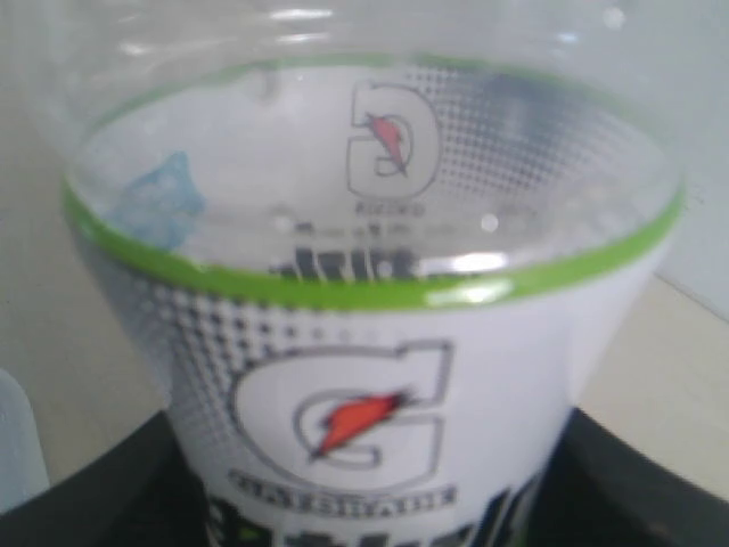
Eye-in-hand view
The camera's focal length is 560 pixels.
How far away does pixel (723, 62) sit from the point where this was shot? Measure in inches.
8.3
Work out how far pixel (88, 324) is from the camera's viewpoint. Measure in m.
0.226
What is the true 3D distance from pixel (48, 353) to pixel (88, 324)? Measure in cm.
1.8
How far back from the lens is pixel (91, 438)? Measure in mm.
194
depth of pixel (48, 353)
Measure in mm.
214
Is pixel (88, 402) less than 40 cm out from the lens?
yes
